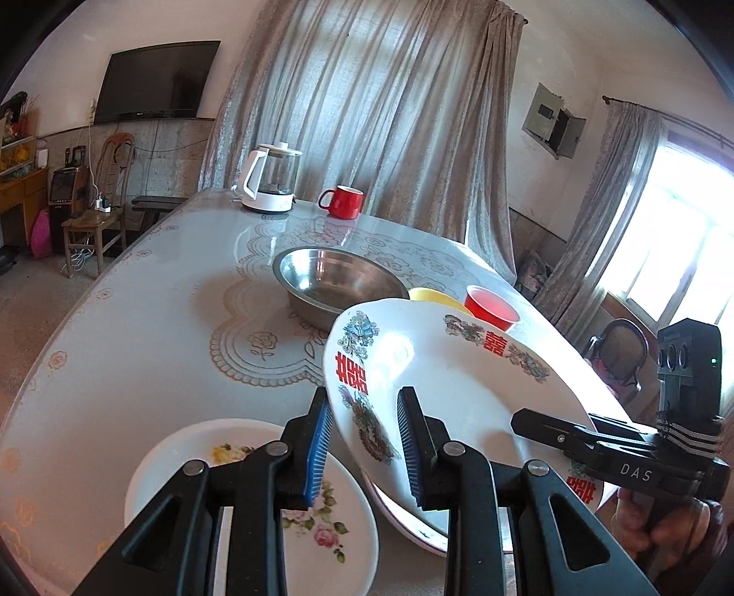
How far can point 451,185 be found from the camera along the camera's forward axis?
68.17 inches

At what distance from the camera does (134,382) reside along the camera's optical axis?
0.598 ft

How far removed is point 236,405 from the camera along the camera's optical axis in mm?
212

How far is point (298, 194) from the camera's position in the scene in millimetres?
1747

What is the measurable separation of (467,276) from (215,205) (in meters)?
0.672

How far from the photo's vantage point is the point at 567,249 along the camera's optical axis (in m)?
2.036

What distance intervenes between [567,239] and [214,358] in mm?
3125

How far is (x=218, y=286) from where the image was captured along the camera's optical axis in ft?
1.096

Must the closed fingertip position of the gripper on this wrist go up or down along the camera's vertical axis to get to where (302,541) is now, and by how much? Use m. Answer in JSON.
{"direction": "down", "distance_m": 0.105}

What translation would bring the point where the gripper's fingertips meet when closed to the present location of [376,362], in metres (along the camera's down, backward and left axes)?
(-0.011, -0.029, -0.007)

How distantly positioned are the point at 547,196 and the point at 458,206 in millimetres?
1366

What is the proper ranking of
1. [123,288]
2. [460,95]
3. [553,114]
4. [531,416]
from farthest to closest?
1. [553,114]
2. [460,95]
3. [123,288]
4. [531,416]

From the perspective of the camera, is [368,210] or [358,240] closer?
[358,240]

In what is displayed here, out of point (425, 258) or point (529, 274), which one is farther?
point (529, 274)

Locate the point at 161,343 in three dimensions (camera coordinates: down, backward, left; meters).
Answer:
(0.022, -0.229, 0.203)

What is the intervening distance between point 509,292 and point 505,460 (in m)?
0.693

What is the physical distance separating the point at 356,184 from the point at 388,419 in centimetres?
193.8

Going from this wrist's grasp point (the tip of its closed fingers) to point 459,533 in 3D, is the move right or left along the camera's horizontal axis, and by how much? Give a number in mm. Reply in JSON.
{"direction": "right", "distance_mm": 21}

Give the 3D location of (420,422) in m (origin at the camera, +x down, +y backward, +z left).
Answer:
(0.036, -0.094, -0.020)

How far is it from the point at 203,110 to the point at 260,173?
1.522 meters

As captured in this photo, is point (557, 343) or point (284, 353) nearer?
point (284, 353)

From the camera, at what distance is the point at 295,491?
6.5 cm

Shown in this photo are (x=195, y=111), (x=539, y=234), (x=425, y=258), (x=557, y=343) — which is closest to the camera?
(x=557, y=343)

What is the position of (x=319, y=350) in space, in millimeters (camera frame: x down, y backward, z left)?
(32, -302, 49)

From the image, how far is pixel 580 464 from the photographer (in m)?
0.123

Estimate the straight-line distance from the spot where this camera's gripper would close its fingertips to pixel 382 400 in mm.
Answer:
18

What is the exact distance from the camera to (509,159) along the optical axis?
195.7 centimetres
